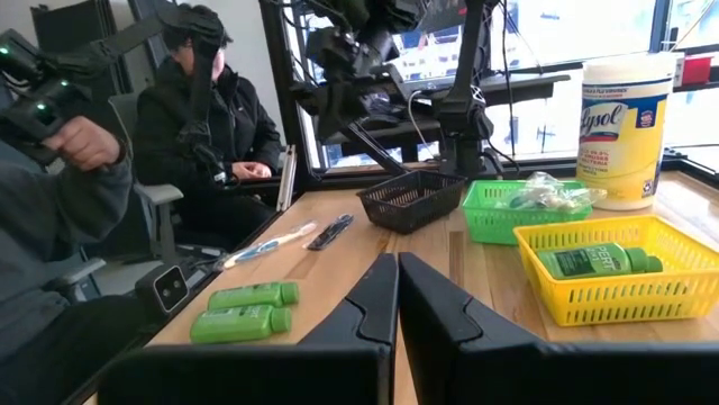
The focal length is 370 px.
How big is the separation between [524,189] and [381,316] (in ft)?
1.393

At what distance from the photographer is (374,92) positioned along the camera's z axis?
0.483m

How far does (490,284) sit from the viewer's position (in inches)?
16.50

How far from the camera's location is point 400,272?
0.090 metres

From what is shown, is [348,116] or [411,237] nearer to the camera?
[348,116]

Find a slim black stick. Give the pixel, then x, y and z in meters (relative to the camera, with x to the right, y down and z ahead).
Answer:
(329, 231), at (-0.063, 0.045, 0.611)

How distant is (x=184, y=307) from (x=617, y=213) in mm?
618

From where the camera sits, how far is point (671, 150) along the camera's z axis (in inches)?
27.24

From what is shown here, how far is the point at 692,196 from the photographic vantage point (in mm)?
565

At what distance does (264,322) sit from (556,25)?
3.650 m

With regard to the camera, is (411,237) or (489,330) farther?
(411,237)

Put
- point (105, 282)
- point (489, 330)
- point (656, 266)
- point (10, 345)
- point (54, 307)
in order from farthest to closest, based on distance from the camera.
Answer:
1. point (105, 282)
2. point (54, 307)
3. point (10, 345)
4. point (656, 266)
5. point (489, 330)

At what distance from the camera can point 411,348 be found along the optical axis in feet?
0.282

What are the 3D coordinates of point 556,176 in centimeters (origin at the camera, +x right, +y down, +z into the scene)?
(37.9, -5.6, 73.0)

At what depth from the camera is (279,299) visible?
0.414 m

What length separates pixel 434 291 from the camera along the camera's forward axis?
0.078 m

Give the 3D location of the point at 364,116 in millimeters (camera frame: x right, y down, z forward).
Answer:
(-4, -119, 498)

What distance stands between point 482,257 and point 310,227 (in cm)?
29.1
